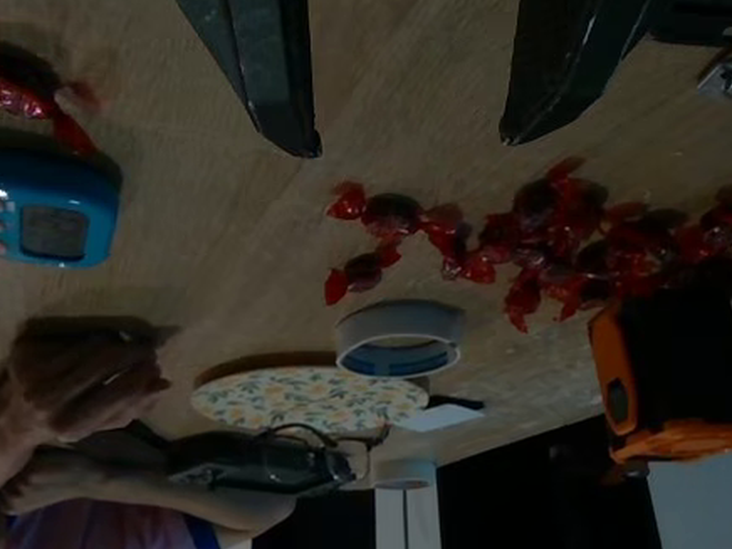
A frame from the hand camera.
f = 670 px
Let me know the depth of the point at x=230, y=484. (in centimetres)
around 71.7 cm
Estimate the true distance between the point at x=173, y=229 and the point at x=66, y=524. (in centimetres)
around 61.3 cm
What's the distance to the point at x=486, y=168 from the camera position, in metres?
around 0.271 m
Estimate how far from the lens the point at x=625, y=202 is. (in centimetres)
around 29.8 cm
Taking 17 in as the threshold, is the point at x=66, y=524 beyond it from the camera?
yes
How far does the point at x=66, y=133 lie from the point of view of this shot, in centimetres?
around 22.4 cm
